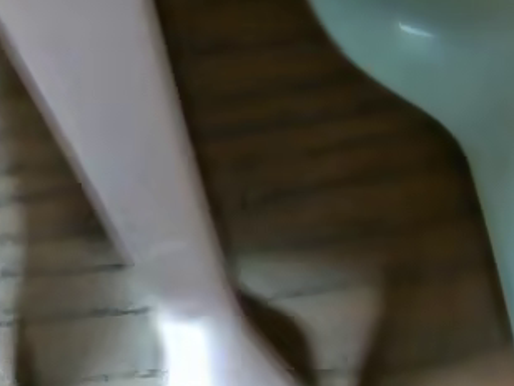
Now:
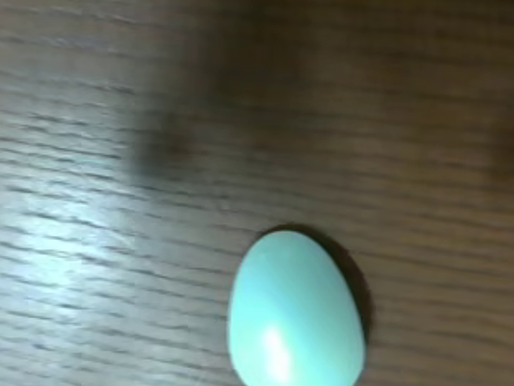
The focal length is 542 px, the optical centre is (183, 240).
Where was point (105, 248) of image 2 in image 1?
out of view
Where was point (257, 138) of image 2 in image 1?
out of view
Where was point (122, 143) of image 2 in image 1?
out of view
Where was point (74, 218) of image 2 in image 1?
out of view
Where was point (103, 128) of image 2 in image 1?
out of view
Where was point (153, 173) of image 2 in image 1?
out of view
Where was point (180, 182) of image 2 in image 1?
out of view
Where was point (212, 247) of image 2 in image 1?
out of view
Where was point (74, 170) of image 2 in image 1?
out of view
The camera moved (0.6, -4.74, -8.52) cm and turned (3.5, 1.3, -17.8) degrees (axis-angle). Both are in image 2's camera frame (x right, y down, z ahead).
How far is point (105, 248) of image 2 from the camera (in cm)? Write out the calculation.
In image 1: out of view, so can't triangulate
Estimated depth ≈ 14.5 cm
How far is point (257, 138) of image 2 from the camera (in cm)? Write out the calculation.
In image 1: out of view, so can't triangulate
Estimated depth ≈ 12.6 cm
